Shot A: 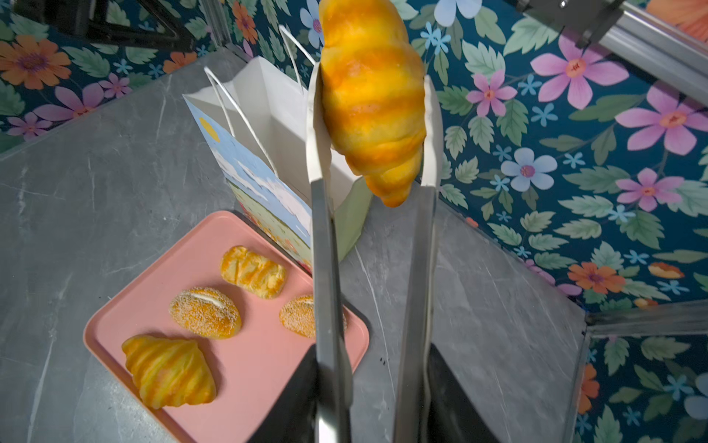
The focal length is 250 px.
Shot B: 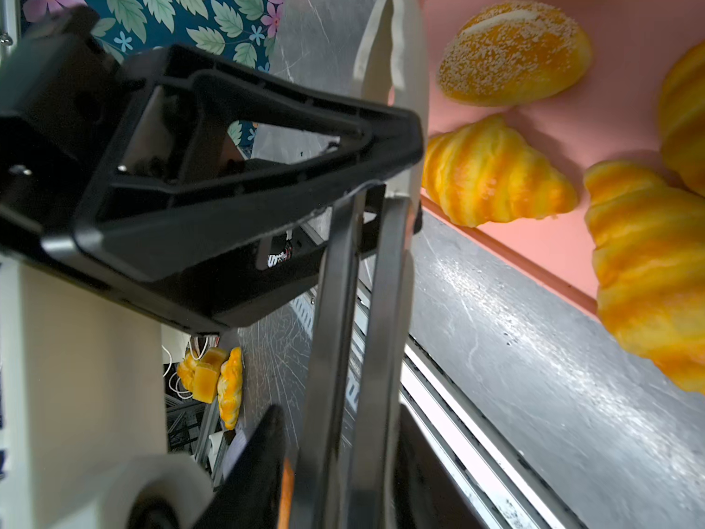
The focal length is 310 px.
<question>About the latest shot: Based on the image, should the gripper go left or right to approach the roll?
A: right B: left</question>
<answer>A</answer>
